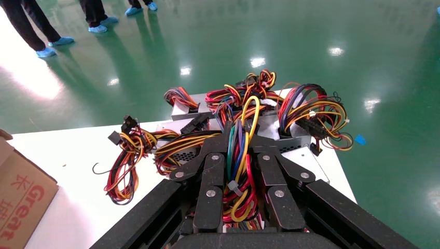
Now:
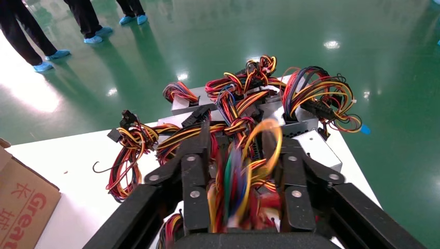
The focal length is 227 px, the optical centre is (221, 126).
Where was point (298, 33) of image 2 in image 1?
[302, 38]
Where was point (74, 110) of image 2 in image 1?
[74, 99]
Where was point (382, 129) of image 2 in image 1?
[378, 140]
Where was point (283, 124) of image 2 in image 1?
[277, 138]
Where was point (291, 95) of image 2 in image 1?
[287, 111]
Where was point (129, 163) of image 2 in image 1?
[127, 166]
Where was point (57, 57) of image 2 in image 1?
[60, 44]
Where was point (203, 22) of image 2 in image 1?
[209, 19]
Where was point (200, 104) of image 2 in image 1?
[199, 111]
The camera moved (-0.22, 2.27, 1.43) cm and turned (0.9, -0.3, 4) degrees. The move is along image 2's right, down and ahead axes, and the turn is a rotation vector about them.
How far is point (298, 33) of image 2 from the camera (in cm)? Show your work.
Match in image 1: (302, 38)
Lens distortion: small
With the camera's turn undone = (302, 38) rotated by (-0.9, 0.3, -4) degrees = (297, 36)
Parallax in y = 36 − 33 = 3 px, too small to triangulate
Depth by eye ≈ 225.0 cm
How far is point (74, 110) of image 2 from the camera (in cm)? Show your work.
Match in image 1: (74, 99)
Lens distortion: small
With the camera's turn undone = (74, 99) rotated by (-0.9, 0.3, -4) degrees = (74, 113)
Parallax in y = 113 − 110 = 3 px, too small to triangulate
Depth by eye ≈ 205.9 cm
